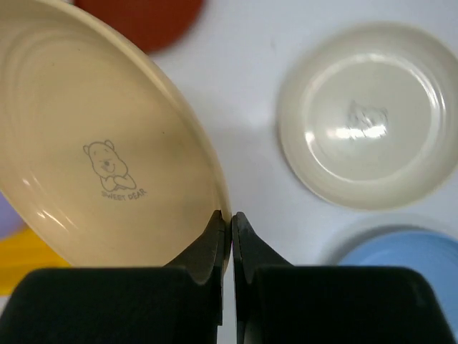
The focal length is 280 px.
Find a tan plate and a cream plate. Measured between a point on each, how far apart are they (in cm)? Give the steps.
Tan plate: at (110, 171), depth ≈ 17.2 cm
Cream plate: at (368, 107), depth ≈ 31.5 cm
Gap in the image plane ≈ 23.8 cm
Depth gap = 31.5 - 17.2 = 14.3 cm
Total distance = √(gap in the image plane² + depth gap²) = √(23.8² + 14.3²) = 27.8 cm
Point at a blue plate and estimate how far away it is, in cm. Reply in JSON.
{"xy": [430, 254], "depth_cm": 31.8}
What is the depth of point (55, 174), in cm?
18.9
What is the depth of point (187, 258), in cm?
8.5
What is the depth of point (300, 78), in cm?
31.3
